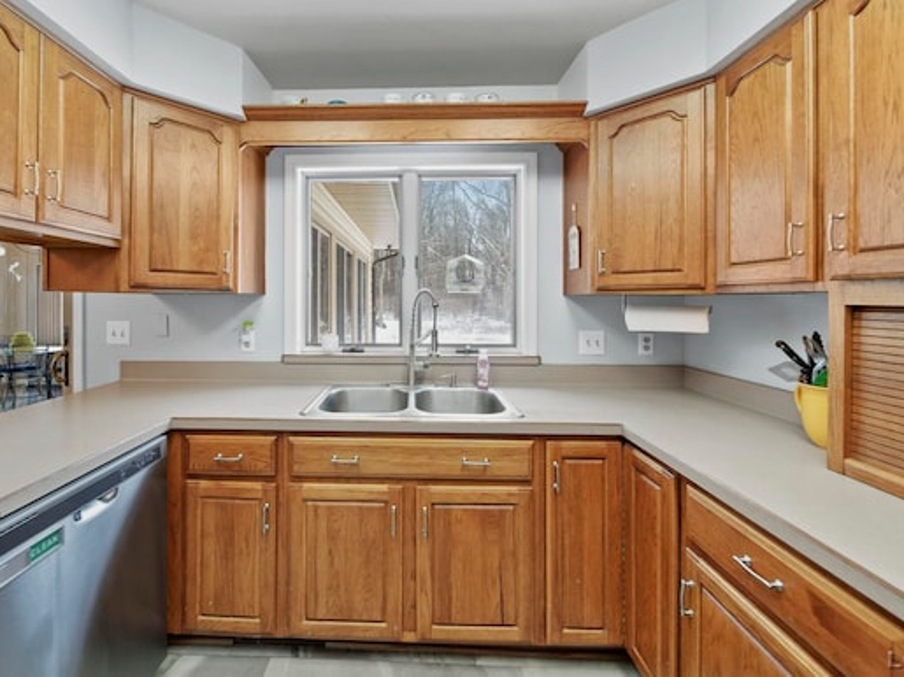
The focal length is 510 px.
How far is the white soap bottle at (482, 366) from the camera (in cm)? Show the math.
Edge pixels: (483, 348), (482, 388)
Actual size ≈ 17.7 cm
Apparent size = √((483 - 482)² + (388 - 348)²) = 40 px
Depth = focal length × actual size / apparent size = 510 × 17.7 / 40 = 225.7 cm
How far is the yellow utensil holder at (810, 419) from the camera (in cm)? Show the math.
Edge pixels: (815, 385), (815, 445)
Actual size ≈ 16.4 cm
Apparent size = 445 - 385 = 60 px
Depth = focal length × actual size / apparent size = 510 × 16.4 / 60 = 139.4 cm
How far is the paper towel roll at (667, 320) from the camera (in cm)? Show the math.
Edge pixels: (624, 318), (709, 320)
Actual size ≈ 34.5 cm
Apparent size = √((709 - 624)² + (320 - 318)²) = 85 px
Depth = focal length × actual size / apparent size = 510 × 34.5 / 85 = 207.0 cm
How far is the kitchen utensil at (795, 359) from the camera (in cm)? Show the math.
Edge pixels: (779, 339), (810, 383)
Actual size ≈ 15.3 cm
Apparent size = √((810 - 779)² + (383 - 339)²) = 54 px
Depth = focal length × actual size / apparent size = 510 × 15.3 / 54 = 144.5 cm
